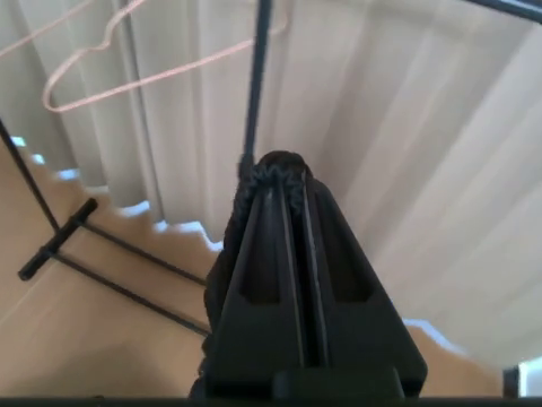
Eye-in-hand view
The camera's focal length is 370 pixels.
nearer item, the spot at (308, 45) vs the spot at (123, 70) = the spot at (308, 45)
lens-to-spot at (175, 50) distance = 915mm
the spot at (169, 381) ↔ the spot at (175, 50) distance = 1007mm
